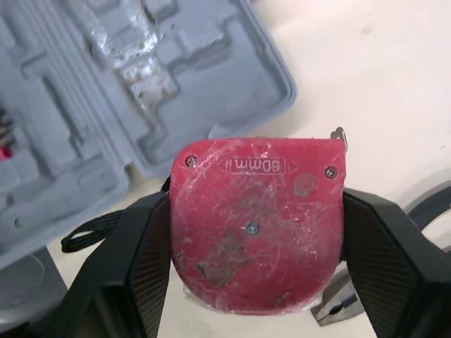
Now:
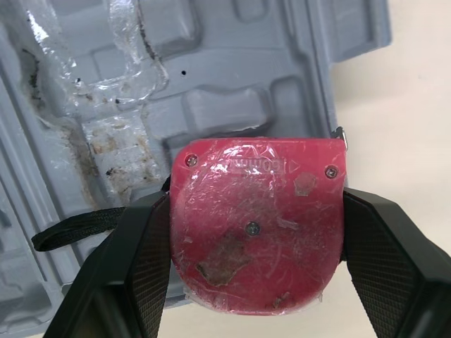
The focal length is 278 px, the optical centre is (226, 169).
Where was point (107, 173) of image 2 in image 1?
[139, 96]
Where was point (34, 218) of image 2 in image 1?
[100, 128]
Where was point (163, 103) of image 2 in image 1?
[165, 46]
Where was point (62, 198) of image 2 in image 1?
[115, 112]
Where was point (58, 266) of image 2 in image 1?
[119, 157]
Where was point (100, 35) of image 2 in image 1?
[122, 20]
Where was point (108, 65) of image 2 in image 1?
[129, 35]
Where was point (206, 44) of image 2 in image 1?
[181, 9]
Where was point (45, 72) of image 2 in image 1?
[95, 46]
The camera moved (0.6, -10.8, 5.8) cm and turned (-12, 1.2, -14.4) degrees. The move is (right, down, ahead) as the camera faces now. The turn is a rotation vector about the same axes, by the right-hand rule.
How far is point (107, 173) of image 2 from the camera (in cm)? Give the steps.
Match in image 1: (139, 96)
Lens distortion: small
With the camera's turn undone = (139, 96) rotated by (12, -1.2, 14.4) degrees = (155, 6)
Disparity in y = 6 - 173 = -167 px
Pixels from centre = 6 - 169 = -163 px
Depth = (focal length × move down - pixels from centre × move ahead) / disparity = (278 × (-10.8) - (-163) × 5.8) / (-167) = (-3002.4 - (-945.4)) / (-167) = -2057 / (-167) = 12.3 cm
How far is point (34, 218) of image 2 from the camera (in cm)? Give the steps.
Match in image 1: (100, 128)
Lens distortion: small
With the camera's turn undone = (100, 128) rotated by (12, -1.2, 14.4) degrees = (107, 31)
Disparity in y = 31 - 218 = -187 px
Pixels from centre = 31 - 169 = -138 px
Depth = (focal length × move down - pixels from centre × move ahead) / disparity = (278 × (-10.8) - (-138) × 5.8) / (-187) = (-3002.4 - (-800.4)) / (-187) = -2202 / (-187) = 11.8 cm
